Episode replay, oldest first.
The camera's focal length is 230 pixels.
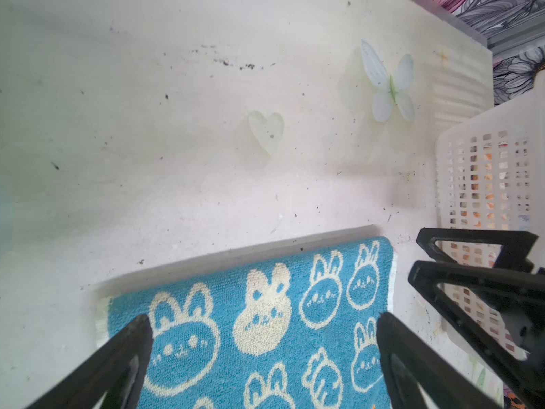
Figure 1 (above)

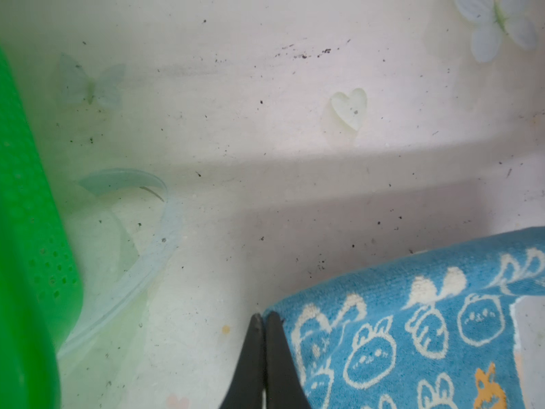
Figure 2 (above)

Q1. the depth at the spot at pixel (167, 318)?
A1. 16.8 cm.

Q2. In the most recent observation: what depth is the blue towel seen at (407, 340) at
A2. The camera is 20.3 cm from the blue towel seen at (407, 340).

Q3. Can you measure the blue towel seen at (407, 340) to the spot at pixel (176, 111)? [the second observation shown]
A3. ~25.6 cm

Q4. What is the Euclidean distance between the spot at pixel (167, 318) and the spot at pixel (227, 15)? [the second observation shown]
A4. My estimate is 21.6 cm.

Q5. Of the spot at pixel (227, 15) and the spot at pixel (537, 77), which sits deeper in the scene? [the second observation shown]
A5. The spot at pixel (537, 77) is the farther one.

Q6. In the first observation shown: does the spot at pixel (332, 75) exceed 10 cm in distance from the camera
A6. yes

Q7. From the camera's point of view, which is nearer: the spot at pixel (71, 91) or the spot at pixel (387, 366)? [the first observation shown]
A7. Going with the spot at pixel (387, 366).

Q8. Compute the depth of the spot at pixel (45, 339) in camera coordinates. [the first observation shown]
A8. Roughly 11.9 cm.

